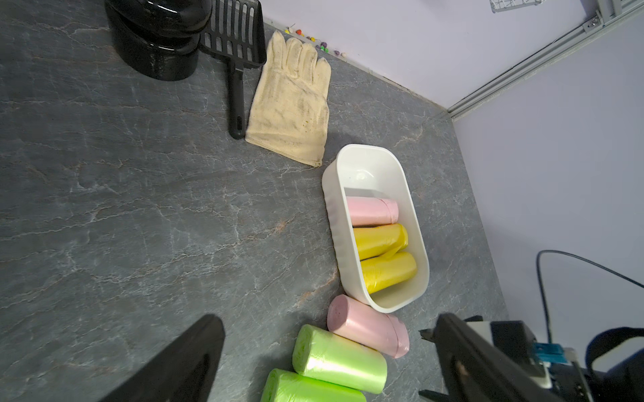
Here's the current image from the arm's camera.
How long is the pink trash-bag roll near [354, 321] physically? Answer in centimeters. 13.5 cm.
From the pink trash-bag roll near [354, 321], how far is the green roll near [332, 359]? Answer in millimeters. 50 mm.
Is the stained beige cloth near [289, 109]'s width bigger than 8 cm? Yes.
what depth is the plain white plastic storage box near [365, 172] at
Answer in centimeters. 46.2 cm.
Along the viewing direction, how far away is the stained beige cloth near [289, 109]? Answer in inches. 15.4 in.
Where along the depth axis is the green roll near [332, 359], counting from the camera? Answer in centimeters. 27.3 cm.
